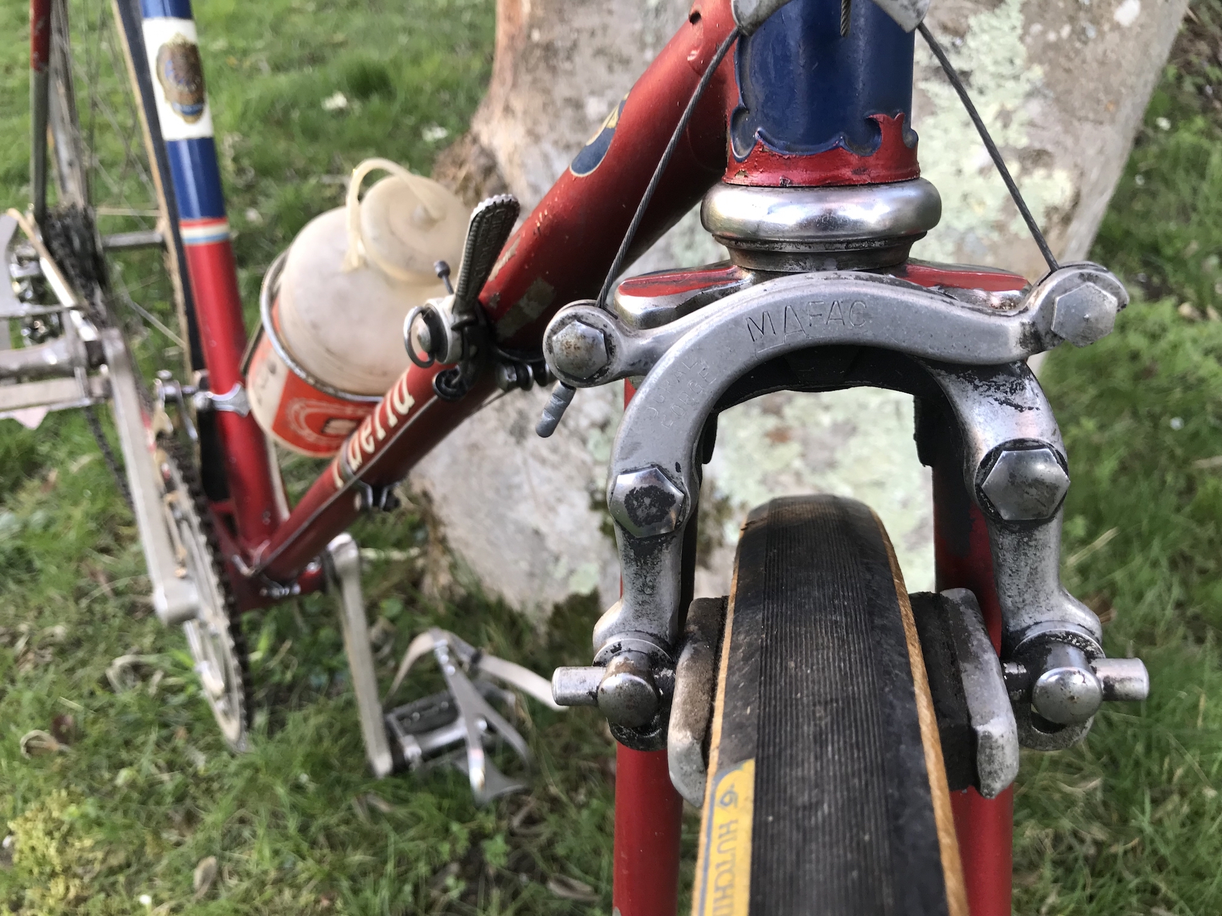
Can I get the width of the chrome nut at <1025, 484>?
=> 1.3 centimeters
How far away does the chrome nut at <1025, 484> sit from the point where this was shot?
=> 21.7 centimeters
